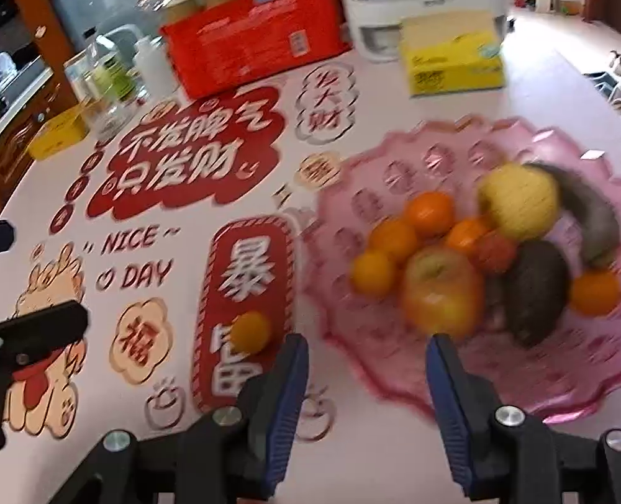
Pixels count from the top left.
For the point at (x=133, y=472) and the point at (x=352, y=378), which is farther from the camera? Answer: the point at (x=352, y=378)
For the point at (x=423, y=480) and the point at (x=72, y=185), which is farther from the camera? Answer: the point at (x=72, y=185)
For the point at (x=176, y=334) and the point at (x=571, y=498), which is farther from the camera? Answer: the point at (x=176, y=334)
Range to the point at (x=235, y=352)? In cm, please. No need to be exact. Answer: about 32 centimeters
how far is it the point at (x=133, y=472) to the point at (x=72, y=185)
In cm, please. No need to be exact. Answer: about 67 centimeters
